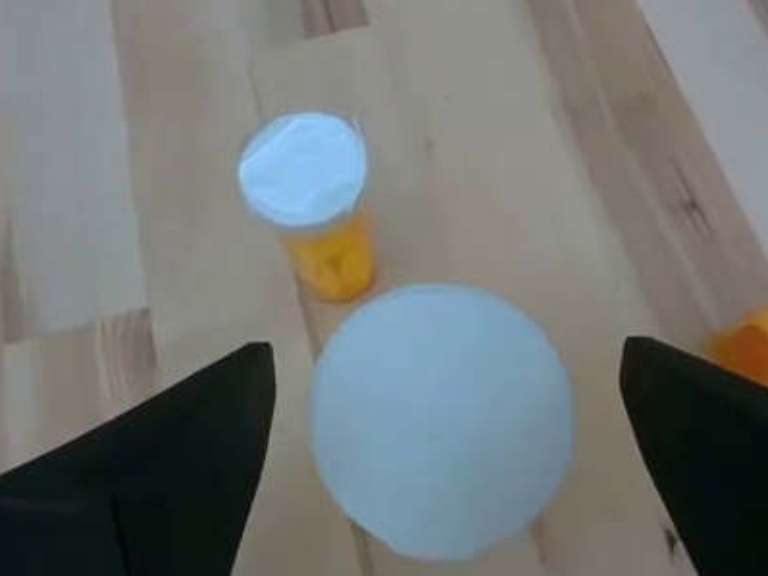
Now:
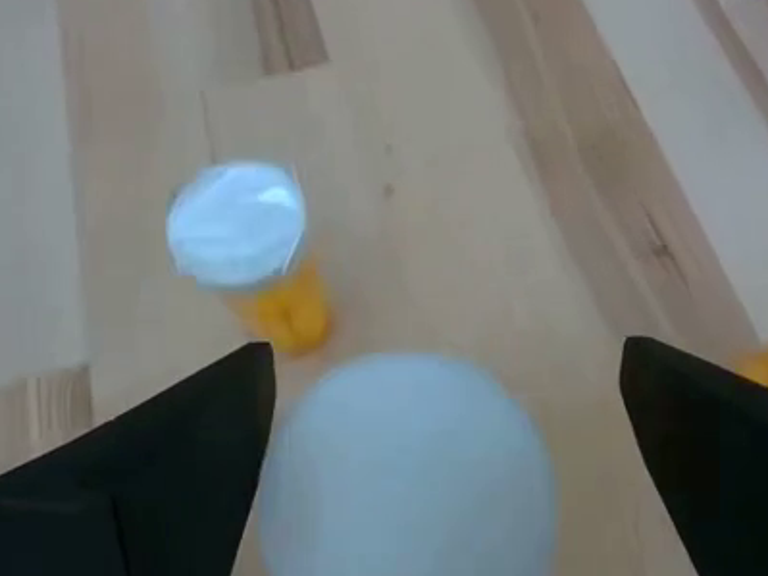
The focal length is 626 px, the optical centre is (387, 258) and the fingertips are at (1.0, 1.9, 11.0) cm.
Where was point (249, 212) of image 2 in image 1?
[313, 158]
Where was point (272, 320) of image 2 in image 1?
[322, 266]
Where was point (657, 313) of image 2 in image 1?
[686, 263]
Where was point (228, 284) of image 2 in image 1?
[290, 225]
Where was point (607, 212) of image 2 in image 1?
[638, 170]
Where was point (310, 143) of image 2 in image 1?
[352, 100]
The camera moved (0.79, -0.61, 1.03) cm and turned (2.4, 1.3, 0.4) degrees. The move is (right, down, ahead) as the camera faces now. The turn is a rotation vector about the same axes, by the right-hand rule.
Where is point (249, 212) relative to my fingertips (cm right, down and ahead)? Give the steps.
Same point in image 1: (313, 158)
Lens distortion: small
Without the rotation = (313, 158) rotated by (-2.4, -1.3, -0.4) degrees = (298, 185)
Parallax in x = 298 - 249 = 49 px
Pixels from centre = 298 - 387 = -89 px
Depth = (focal length · move right - pixels from centre · move ahead) / parallax = (626 · 0.79 - (-89) · 1.03) / 49 = (494.54 - (-91.67)) / 49 = 586.21 / 49 = 12.0 cm
Right of the camera = (x - centre x) · depth / focal length = (249 - 387) · 12.0 / 626 = -2.6 cm
Down from the camera = (y - centre y) · depth / focal length = (212 - 258) · 12.0 / 626 = -0.9 cm
From the fingertips = (right, down, depth) - fingertips = (-2.6, -0.9, 12.0) - (1.0, 1.9, 11.0) = (-3.6, -2.8, 1.0) cm
Between the fingers? no
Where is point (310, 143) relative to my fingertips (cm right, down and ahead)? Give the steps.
Same point in image 1: (352, 100)
Lens distortion: small
Without the rotation = (352, 100) rotated by (-2.4, -1.3, -0.4) degrees = (337, 128)
Parallax in x = 337 - 310 = 27 px
Pixels from centre = 337 - 387 = -50 px
Depth = (focal length · move right - pixels from centre · move ahead) / parallax = (626 · 0.79 - (-50) · 1.03) / 27 = (494.54 - (-51.5)) / 27 = 546.04 / 27 = 20.2 cm
Right of the camera = (x - centre x) · depth / focal length = (310 - 387) · 20.2 / 626 = -2.5 cm
Down from the camera = (y - centre y) · depth / focal length = (143 - 258) · 20.2 / 626 = -3.7 cm
From the fingertips = (right, down, depth) - fingertips = (-2.5, -3.7, 20.2) - (1.0, 1.9, 11.0) = (-3.5, -5.6, 9.2) cm
Between the fingers? no
